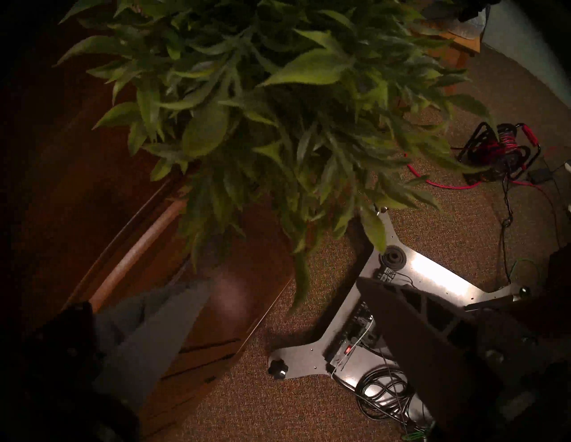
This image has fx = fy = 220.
Let me know the depth of the surface at column 112, row 196. Use millimetres. Number only. 186
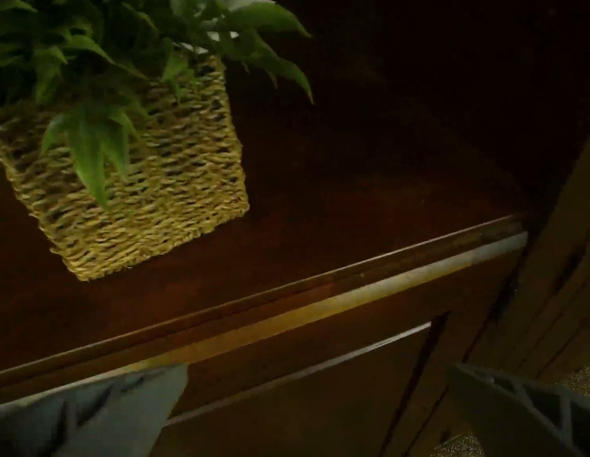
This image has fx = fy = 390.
Let me know the depth of the surface at column 434, row 260. Use millimetres. Number only. 256
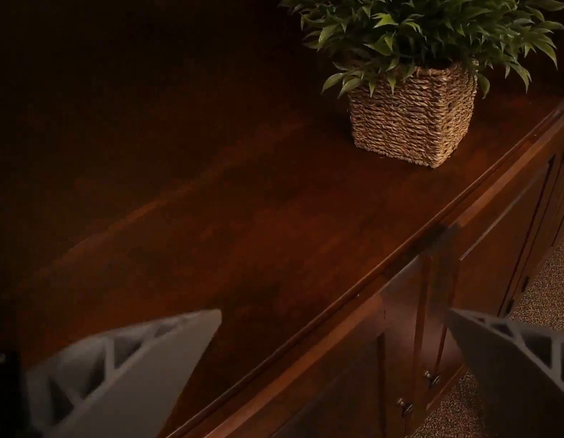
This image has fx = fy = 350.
Let me know the depth of the surface at column 269, row 130. Use millimetres. Number only. 511
